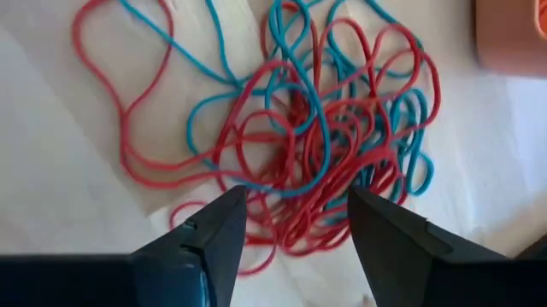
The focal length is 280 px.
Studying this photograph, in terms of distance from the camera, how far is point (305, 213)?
153 mm

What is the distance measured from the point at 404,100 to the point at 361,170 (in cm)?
5.0

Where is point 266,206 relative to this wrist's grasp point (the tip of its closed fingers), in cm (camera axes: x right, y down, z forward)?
(-1.4, 1.0, 4.3)

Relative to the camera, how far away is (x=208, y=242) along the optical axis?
6.2 cm

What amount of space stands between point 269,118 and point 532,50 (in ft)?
0.449

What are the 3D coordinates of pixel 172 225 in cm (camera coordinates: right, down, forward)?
(-5.2, 3.7, 14.4)

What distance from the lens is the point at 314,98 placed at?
13.3 centimetres

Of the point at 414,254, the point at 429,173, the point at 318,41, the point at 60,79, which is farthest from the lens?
the point at 429,173

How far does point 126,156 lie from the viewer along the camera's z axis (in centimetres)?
13.1

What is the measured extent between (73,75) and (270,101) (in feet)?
0.290

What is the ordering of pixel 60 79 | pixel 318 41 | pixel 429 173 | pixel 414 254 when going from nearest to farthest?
1. pixel 414 254
2. pixel 60 79
3. pixel 318 41
4. pixel 429 173

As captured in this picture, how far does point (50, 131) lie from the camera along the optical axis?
121 millimetres

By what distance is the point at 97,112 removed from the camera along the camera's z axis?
125mm

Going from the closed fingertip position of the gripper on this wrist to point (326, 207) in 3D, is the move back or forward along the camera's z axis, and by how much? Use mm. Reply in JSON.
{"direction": "forward", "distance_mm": 49}

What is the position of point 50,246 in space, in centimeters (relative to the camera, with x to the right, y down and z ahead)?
(-10.6, 4.4, 13.1)

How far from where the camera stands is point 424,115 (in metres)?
0.165

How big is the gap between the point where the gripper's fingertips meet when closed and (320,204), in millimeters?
47

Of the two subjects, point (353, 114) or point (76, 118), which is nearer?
point (76, 118)

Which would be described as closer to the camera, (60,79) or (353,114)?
(60,79)

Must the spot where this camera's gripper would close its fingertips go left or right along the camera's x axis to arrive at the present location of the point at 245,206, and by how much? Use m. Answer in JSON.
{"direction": "left", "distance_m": 0.020}

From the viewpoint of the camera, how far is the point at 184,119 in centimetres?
13.5

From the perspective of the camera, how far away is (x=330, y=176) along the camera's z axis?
0.147m

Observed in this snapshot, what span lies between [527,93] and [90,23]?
0.870ft

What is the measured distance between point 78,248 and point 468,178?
0.790 ft

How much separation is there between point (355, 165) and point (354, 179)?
11mm

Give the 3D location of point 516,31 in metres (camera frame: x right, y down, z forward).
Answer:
(0.124, -0.063, 0.141)

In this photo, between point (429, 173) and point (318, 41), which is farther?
point (429, 173)
